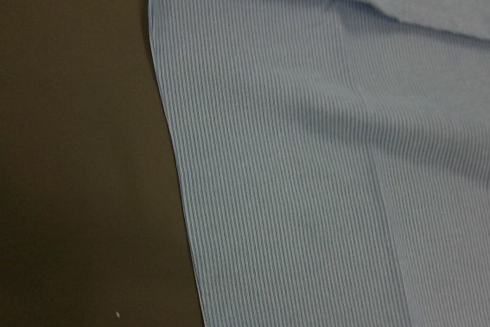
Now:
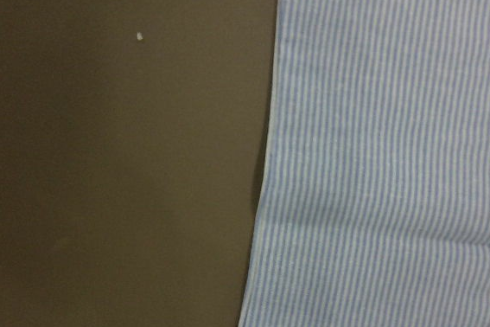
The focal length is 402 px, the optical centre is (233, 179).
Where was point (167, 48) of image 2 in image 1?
[135, 318]
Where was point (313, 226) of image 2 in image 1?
out of view
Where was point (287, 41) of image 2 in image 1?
[205, 293]
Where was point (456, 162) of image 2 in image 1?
out of view
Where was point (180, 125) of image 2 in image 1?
out of view
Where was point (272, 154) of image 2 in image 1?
out of view
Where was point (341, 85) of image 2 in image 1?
[243, 307]
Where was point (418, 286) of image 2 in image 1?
out of view
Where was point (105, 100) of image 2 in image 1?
out of view
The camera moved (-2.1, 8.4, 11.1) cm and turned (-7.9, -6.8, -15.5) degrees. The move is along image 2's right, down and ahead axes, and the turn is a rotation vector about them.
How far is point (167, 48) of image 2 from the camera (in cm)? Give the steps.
Same point in image 1: (135, 318)
Lens distortion: small
Corrected for the turn = (135, 318) rotated by (7.9, 6.8, 15.5) degrees = (162, 233)
Parallax in y = 233 − 48 = 185 px
Pixels from centre = 233 − 179 = 54 px
Depth = (focal length × move down − pixels from centre × move ahead) ÷ parallax = (402 × 8.4 − 54 × 11.1) ÷ 185 = (3376.8 − 599.4) ÷ 185 = 2777.4 ÷ 185 = 15.0 cm
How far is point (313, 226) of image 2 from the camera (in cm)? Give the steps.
Same point in image 1: out of view, so can't triangulate
Estimated depth ≈ 15.5 cm
